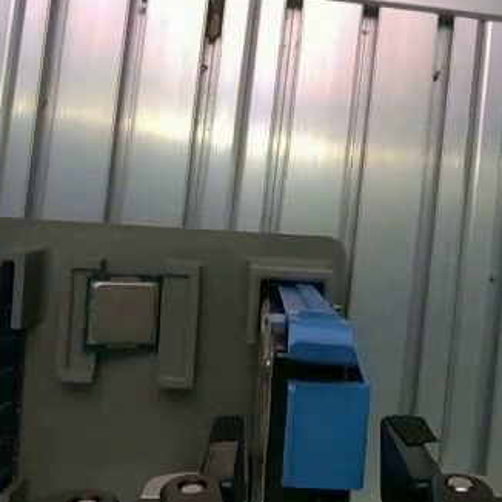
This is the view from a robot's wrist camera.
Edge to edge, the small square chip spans 31 millimetres.
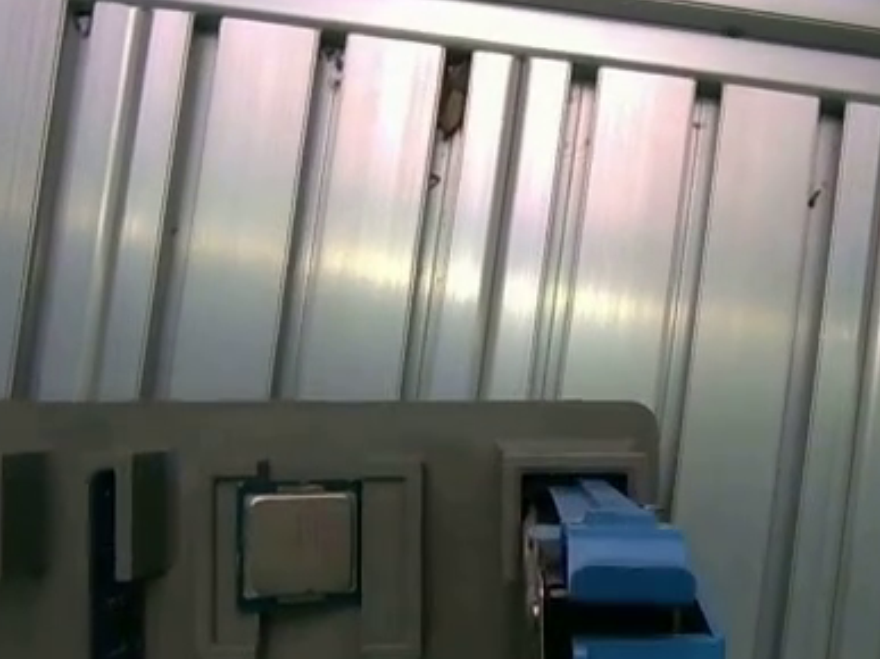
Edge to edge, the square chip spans 32 millimetres.
